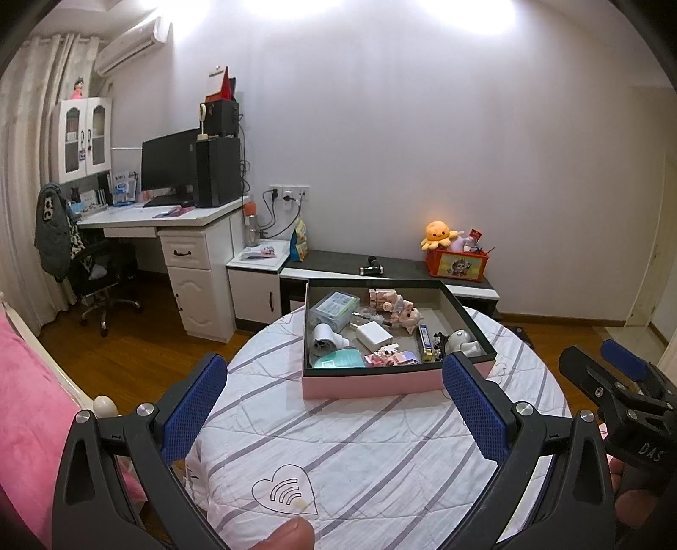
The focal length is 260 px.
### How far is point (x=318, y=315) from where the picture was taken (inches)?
17.2 in

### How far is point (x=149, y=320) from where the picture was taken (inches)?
58.0 in

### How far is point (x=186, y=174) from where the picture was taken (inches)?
52.2 in

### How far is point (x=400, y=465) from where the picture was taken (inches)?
9.1 in

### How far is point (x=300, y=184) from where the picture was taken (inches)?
57.4 in

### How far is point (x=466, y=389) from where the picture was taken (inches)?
3.3 in

